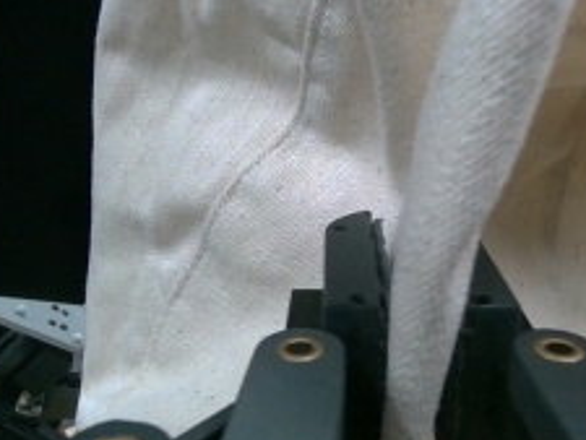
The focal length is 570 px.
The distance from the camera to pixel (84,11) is 1.05 m.
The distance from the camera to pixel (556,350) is 0.07 m.
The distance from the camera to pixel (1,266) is 1.16 m.
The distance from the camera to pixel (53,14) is 1.04 m.
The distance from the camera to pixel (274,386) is 0.07 m.
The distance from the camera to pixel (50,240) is 1.18 m.
